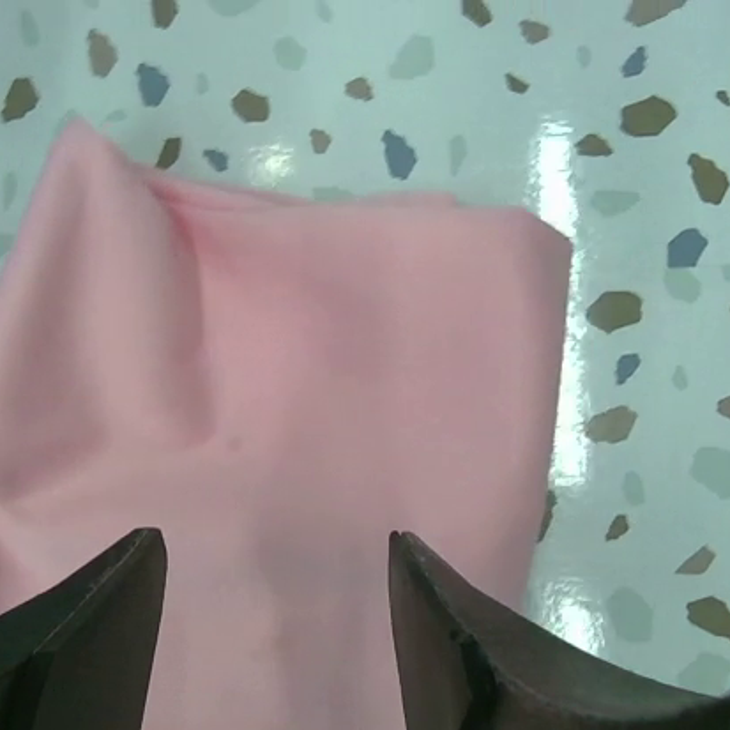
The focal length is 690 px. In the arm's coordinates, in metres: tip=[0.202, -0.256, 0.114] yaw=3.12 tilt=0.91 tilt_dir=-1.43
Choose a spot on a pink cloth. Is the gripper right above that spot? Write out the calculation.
Pink cloth: at (278, 380)
Spot straight below the gripper: (331, 518)
Gap right in the image ≈ -0.019 m
Gap up in the image ≈ 0.046 m
Image right, in the arm's axes = (cos(yaw), sin(yaw)) = (cos(3.12), sin(3.12)) = (-1.000, 0.022)
Image up, in the arm's axes = (-sin(yaw), cos(yaw)) = (-0.022, -1.000)
Move = gap right · image right + gap up · image up = -0.019 · (-1.000, 0.022) + 0.046 · (-0.022, -1.000) = (0.018, -0.046) m
New position = tip + move = (0.202, -0.256) + (0.018, -0.046) = (0.220, -0.302) m
Distance to move = √(0.018² + (-0.046)²) = 0.049 m
Lined up (within 0.02 m)? 0.049 ≥ 0.02, so no
